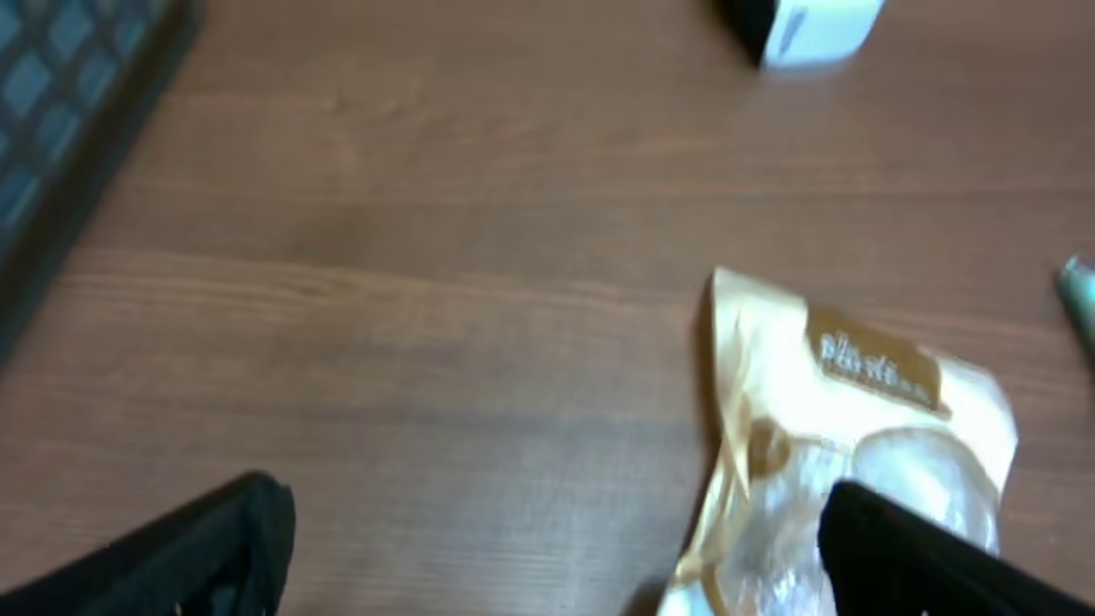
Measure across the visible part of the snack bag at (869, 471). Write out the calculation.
Actual size ≈ 11.6 cm
Endpoints: (720, 447), (1000, 492)
Apparent size = sqrt((1000 - 720)^2 + (492 - 447)^2) = 284 px
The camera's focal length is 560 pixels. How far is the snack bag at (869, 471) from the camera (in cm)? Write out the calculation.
Distance from the camera = focal length * actual size / apparent size = 560 * 11.6 / 284 = 22.9 cm
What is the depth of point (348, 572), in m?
0.206
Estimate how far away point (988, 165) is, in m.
0.379
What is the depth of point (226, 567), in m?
0.081
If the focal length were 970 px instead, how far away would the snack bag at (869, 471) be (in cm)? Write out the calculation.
Distance from the camera = focal length * actual size / apparent size = 970 * 11.6 / 284 = 39.6 cm
